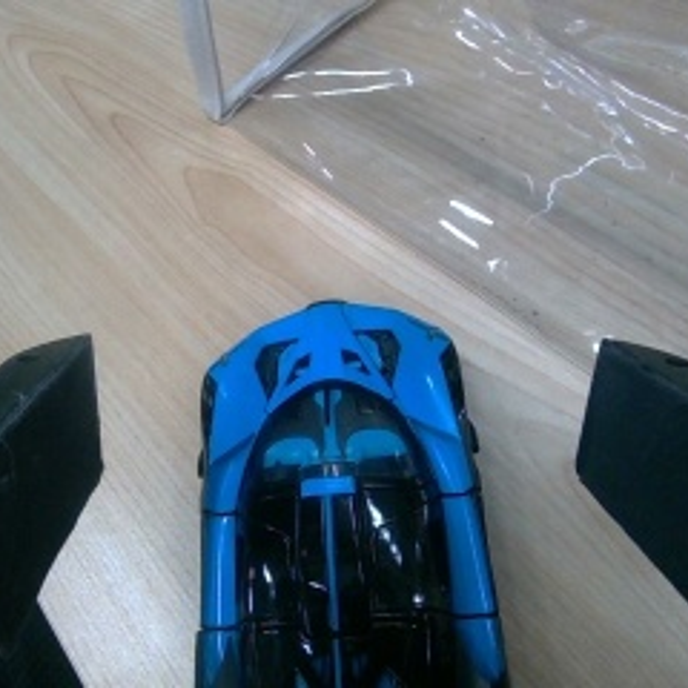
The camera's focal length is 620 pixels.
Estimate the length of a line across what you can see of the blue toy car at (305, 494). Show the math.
Real size ~ 6.2 cm
Endpoints: (204, 494), (477, 494)
Size in the image = 477 - 204 = 273 px
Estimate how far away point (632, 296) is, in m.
0.177
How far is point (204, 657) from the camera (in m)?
0.129
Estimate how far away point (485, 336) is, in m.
0.181
